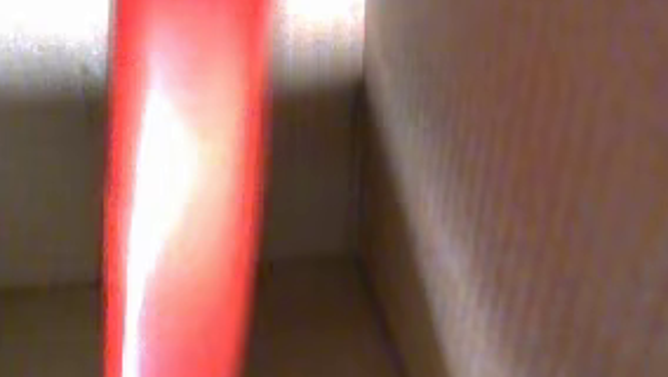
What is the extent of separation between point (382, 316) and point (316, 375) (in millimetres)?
19

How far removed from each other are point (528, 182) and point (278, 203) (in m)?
0.081

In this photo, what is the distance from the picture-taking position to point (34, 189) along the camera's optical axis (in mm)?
148

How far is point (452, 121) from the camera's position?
110mm

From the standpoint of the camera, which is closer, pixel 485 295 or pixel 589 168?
pixel 589 168

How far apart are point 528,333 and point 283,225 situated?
0.265ft

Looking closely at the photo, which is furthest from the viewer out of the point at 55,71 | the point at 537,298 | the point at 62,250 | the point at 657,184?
the point at 62,250

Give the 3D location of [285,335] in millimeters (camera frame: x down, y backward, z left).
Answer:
(29, -151, 10)

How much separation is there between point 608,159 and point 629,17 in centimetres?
1.3

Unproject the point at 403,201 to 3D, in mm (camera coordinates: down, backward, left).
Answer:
(2, -134, -11)

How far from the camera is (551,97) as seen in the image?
83 millimetres

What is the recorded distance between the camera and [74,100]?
0.140 metres

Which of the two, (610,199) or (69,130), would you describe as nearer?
(610,199)

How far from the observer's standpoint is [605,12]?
72mm

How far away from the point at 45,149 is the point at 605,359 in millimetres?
108

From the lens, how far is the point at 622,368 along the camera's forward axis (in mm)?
75

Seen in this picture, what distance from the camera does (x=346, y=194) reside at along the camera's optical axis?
0.541 ft

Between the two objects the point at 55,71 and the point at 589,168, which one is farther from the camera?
the point at 55,71

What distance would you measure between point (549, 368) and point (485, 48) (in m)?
0.038

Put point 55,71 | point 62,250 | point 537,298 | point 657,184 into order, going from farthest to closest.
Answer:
1. point 62,250
2. point 55,71
3. point 537,298
4. point 657,184

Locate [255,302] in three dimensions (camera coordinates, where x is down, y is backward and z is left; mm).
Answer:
(24, -159, 17)

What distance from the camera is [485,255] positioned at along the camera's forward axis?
0.338ft

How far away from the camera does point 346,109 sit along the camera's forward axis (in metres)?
0.154
